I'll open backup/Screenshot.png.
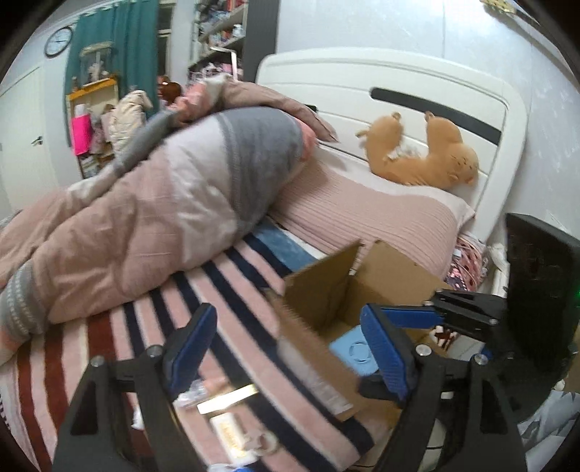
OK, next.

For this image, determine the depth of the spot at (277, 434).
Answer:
Approximately 22.3cm.
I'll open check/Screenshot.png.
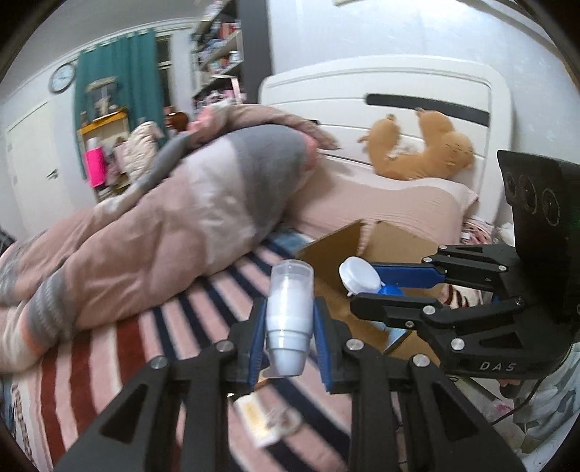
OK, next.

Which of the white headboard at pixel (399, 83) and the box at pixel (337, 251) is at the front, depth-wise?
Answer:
The box.
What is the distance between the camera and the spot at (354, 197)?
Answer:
Approximately 63.8cm.
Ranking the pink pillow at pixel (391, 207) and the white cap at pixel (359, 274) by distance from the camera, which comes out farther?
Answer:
The pink pillow.
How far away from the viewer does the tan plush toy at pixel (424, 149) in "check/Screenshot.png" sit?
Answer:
Approximately 60.3cm.
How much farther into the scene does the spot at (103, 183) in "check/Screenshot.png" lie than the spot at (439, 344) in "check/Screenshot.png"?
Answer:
Approximately 168.6cm.
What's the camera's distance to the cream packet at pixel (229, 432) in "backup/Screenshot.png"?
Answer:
Approximately 21.0cm.
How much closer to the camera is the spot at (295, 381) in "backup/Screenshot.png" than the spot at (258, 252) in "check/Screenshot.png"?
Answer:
29.5cm.
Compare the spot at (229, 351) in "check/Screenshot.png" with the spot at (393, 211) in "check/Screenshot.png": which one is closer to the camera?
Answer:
The spot at (229, 351) in "check/Screenshot.png".
